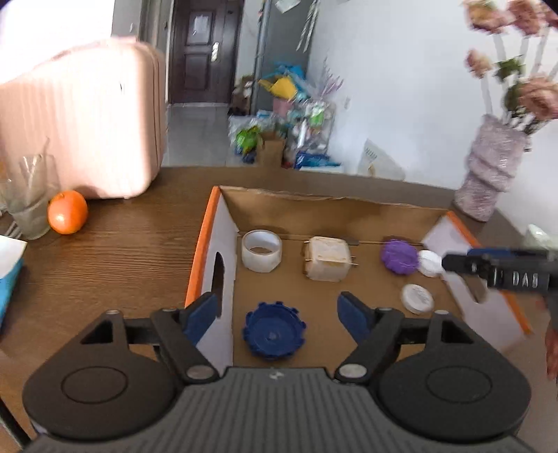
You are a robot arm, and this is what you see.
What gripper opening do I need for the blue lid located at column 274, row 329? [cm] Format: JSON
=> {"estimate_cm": 5.0}
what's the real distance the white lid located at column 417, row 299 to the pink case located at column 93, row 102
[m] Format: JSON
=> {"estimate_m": 0.470}
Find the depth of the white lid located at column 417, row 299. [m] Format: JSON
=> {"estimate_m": 0.265}
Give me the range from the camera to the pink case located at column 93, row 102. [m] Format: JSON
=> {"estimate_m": 0.244}
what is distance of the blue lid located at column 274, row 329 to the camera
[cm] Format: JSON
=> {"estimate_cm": 22.0}
